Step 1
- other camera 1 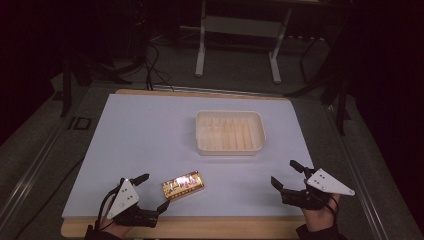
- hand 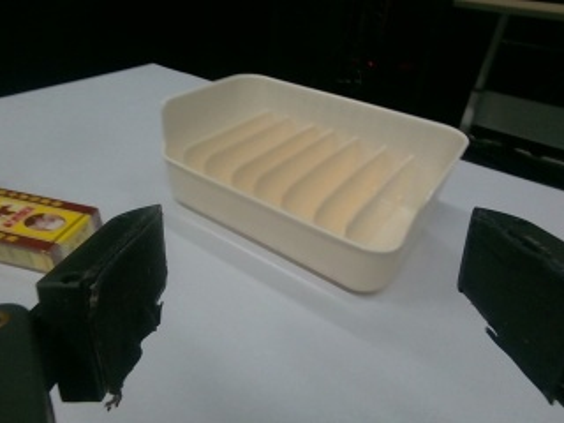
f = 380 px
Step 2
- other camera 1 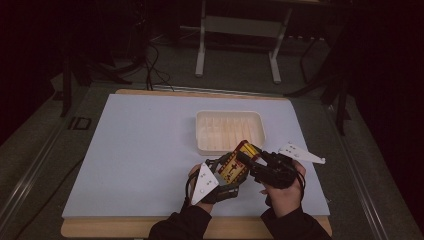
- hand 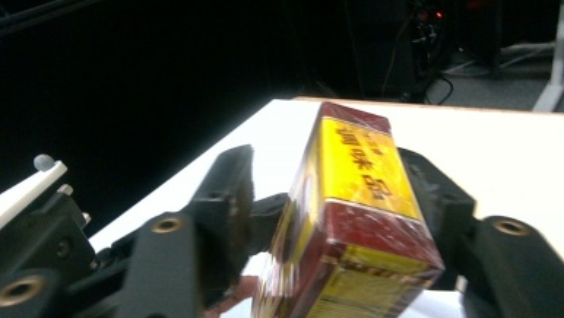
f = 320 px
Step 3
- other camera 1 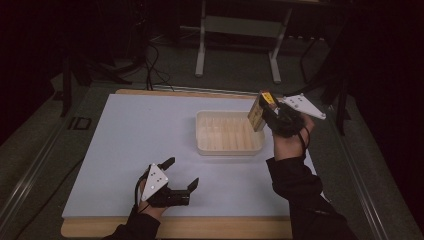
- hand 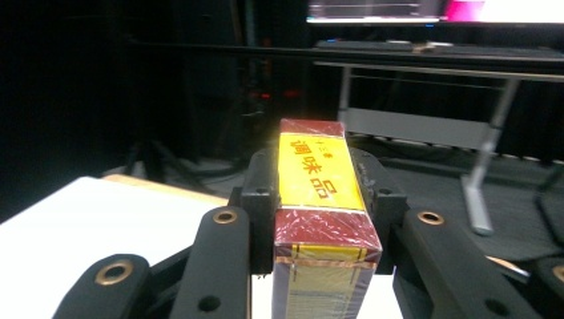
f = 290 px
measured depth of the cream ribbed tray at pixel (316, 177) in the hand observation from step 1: 32 cm
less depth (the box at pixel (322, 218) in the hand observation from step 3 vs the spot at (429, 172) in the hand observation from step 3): the box at pixel (322, 218) in the hand observation from step 3
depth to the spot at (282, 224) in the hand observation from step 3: 7 cm
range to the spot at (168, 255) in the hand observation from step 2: 6 cm
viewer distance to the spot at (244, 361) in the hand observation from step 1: 23 cm
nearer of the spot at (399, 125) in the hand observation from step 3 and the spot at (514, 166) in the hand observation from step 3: the spot at (399, 125) in the hand observation from step 3
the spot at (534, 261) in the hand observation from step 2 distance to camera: 6 cm
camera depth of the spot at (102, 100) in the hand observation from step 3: 135 cm
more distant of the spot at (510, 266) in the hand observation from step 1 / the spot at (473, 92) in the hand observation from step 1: the spot at (473, 92) in the hand observation from step 1
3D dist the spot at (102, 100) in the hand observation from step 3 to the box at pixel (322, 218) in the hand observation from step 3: 157 cm
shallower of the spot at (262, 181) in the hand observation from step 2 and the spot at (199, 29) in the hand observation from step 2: the spot at (262, 181) in the hand observation from step 2
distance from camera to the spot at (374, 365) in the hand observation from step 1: 24 cm
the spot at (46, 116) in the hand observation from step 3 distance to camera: 112 cm
